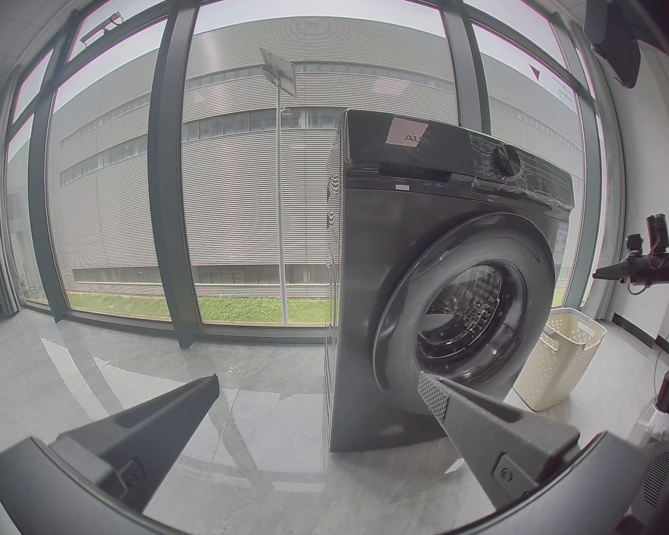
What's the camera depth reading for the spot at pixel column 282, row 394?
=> Roughly 0.71m
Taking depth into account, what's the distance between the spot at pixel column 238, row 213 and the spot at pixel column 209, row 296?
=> Roughly 0.48m
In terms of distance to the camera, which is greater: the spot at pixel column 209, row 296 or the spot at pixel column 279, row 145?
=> The spot at pixel column 209, row 296
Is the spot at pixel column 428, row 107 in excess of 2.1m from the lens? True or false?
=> False
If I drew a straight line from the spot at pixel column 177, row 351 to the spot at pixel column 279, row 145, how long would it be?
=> Roughly 1.14m
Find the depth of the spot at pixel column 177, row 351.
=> Roughly 0.87m
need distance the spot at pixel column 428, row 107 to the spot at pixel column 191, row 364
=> Roughly 1.69m
